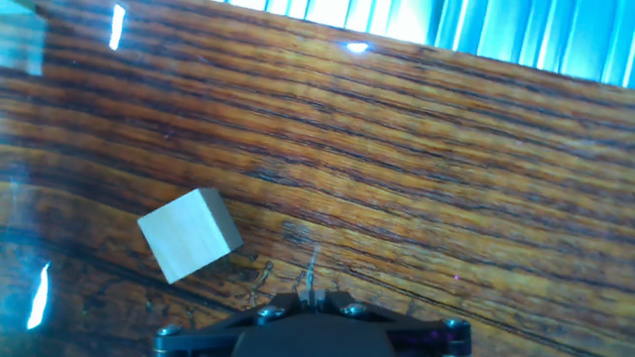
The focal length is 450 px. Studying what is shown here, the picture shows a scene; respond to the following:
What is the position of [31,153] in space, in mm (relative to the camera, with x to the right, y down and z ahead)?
(-282, -21, 439)

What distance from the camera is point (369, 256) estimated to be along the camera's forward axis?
1.374 feet

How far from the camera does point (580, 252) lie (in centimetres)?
40.5

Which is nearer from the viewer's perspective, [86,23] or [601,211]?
[601,211]

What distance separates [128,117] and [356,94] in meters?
0.221

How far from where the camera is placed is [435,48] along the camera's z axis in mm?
421

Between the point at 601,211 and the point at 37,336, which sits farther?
the point at 37,336

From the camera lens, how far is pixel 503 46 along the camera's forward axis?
41.7 cm

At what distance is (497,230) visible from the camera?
0.412m

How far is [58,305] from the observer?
43.4 cm

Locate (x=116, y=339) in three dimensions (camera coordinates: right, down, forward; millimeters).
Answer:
(-195, 158, 431)

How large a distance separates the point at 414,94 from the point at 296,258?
19.0 centimetres

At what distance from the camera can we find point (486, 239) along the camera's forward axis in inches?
16.23

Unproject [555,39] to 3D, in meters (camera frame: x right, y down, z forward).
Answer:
(0.216, -0.125, 0.414)

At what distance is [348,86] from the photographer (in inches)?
16.72

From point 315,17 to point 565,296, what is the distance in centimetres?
34.4

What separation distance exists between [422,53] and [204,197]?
0.239 meters

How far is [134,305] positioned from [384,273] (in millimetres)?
240

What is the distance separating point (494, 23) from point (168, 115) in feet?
1.050

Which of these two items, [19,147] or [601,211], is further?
[19,147]

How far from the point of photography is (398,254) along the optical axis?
0.417m
